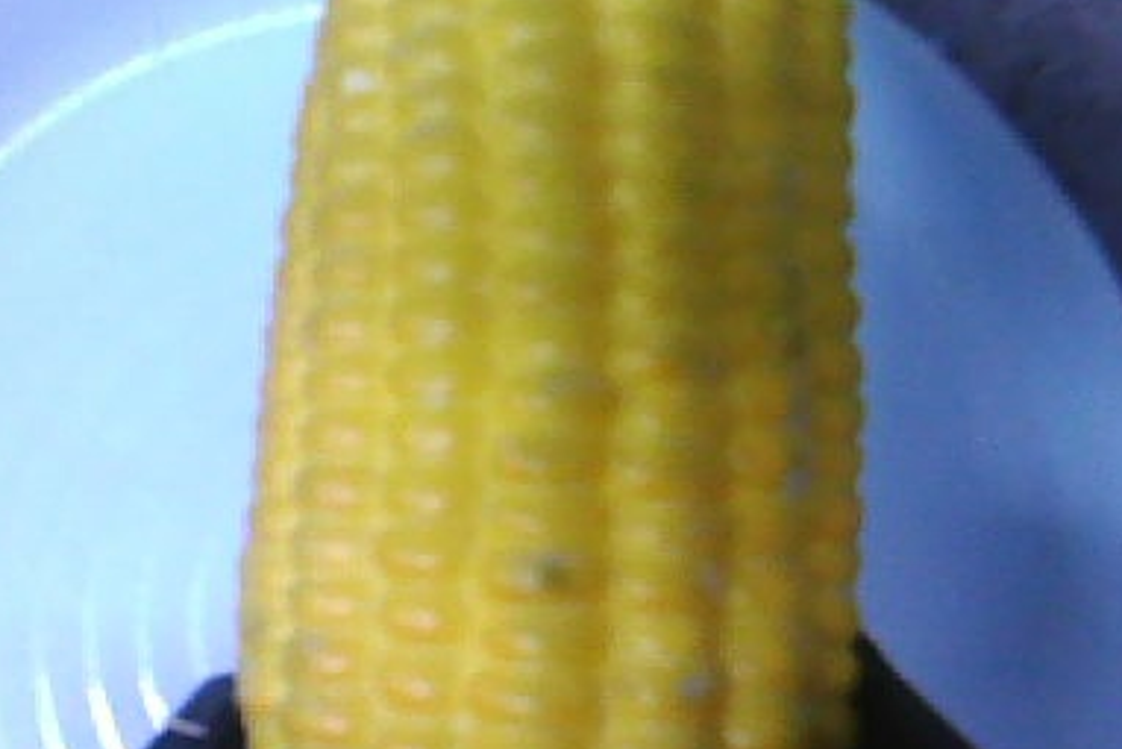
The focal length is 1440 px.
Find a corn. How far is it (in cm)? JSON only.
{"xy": [550, 568], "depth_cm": 8.9}
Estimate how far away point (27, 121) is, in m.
0.186
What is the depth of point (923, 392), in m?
0.165
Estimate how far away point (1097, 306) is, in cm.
15.3
